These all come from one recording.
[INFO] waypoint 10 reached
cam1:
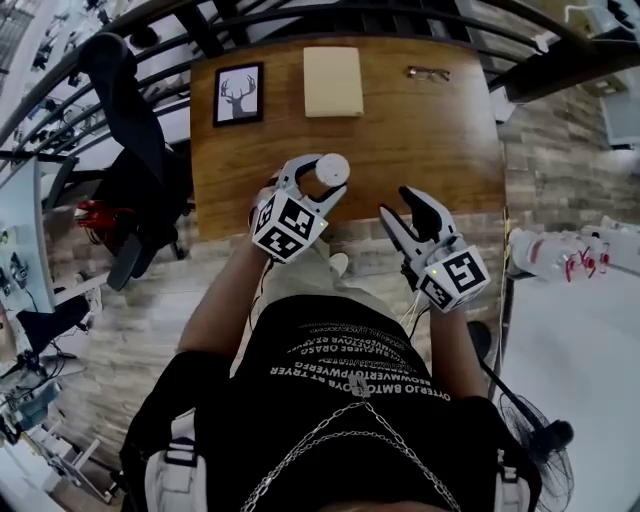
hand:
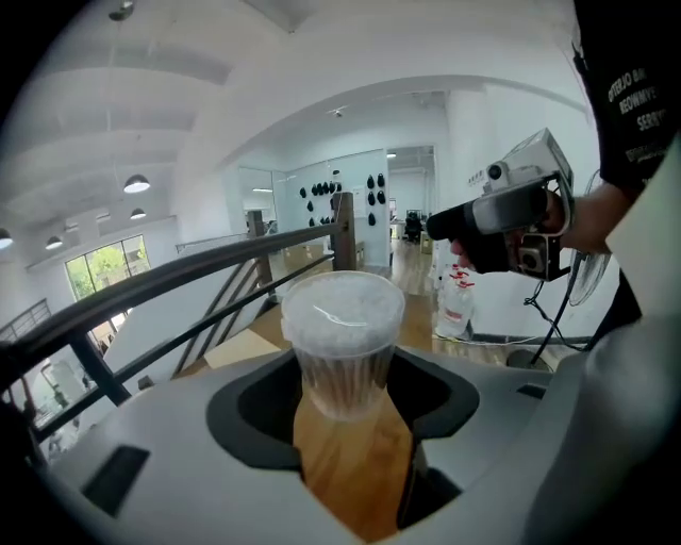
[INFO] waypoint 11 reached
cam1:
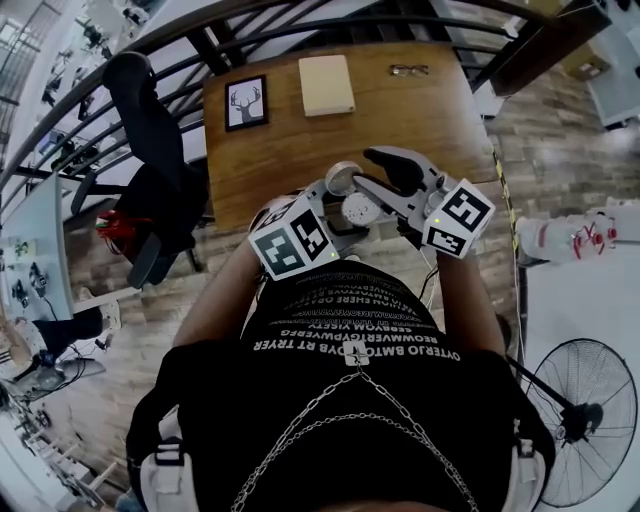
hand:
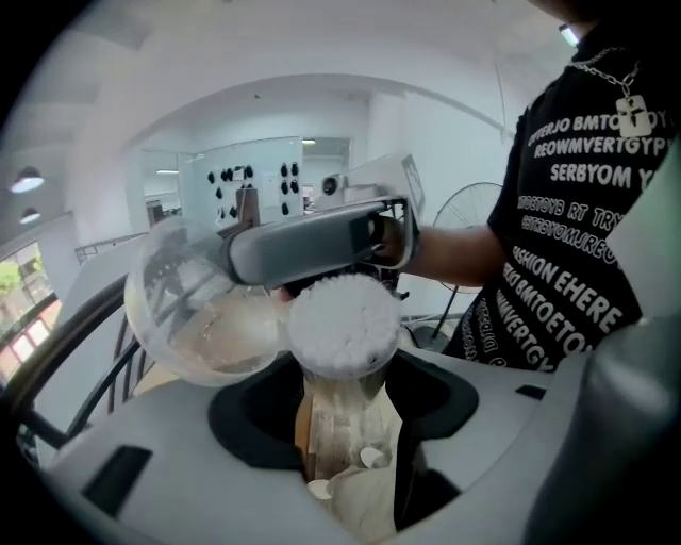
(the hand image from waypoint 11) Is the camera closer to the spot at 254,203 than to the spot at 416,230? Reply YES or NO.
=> NO.
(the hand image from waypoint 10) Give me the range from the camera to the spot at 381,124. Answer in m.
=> Around 2.33 metres.
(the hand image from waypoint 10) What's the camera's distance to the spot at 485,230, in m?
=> 0.09 metres.
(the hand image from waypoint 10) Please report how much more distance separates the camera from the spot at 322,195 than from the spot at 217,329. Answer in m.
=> My estimate is 1.68 metres.
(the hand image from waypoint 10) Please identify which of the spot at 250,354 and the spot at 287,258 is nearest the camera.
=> The spot at 250,354 is nearer.
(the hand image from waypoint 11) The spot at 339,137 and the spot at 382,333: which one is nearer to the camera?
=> The spot at 382,333, it seems.
